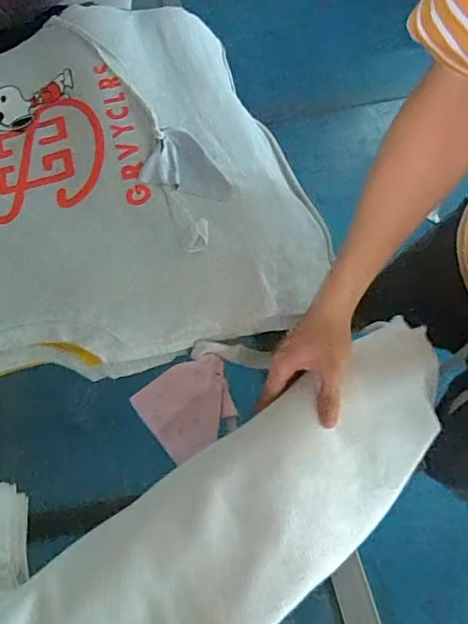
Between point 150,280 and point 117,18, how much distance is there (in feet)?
1.68

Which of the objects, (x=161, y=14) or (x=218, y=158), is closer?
(x=218, y=158)

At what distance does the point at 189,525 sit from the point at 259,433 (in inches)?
4.68

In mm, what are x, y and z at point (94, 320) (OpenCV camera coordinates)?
(-175, 9, 582)

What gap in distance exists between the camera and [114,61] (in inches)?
27.95

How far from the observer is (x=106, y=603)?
1.528 feet

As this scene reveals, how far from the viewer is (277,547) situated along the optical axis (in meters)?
0.51

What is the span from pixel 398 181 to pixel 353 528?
13.92 inches

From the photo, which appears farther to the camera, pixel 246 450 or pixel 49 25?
pixel 49 25

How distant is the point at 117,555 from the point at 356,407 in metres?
0.29

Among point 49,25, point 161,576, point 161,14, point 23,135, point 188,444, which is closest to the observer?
point 161,576

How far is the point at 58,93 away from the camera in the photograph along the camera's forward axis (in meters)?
0.69

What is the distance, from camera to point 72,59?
0.71 meters

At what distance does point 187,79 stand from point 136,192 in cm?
24.7

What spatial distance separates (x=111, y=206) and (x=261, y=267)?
8.50 inches

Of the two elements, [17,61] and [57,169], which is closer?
[57,169]

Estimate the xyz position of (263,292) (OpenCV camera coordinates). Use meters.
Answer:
(0.033, -0.028, 0.627)

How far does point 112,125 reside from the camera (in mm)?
662

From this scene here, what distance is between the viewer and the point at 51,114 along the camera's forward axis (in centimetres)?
67.5

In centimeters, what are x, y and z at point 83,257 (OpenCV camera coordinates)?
(-19.7, -7.3, 60.0)

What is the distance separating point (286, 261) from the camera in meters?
0.66

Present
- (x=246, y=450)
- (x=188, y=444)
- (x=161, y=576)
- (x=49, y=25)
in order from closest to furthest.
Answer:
(x=161, y=576) → (x=246, y=450) → (x=188, y=444) → (x=49, y=25)

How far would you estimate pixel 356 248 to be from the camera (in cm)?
53.1
